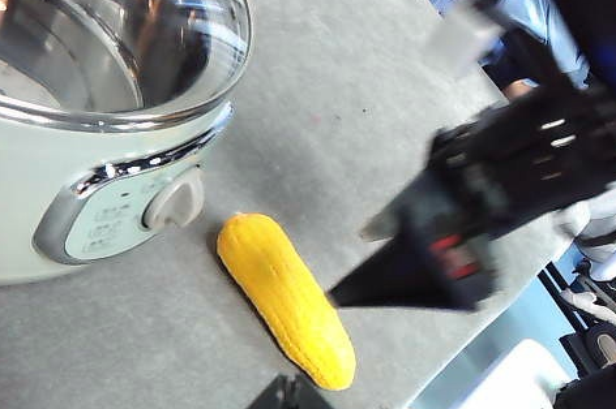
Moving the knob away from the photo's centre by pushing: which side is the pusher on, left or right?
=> right
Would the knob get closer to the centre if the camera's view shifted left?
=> yes
